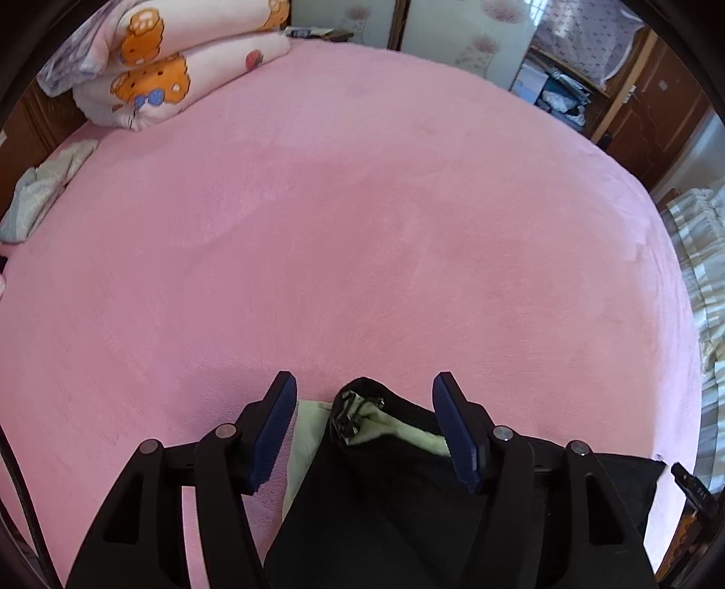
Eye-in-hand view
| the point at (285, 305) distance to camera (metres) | 0.289 |
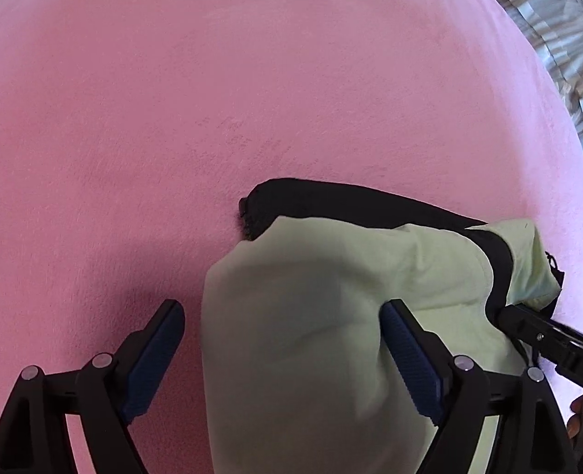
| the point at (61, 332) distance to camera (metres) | 0.104 |
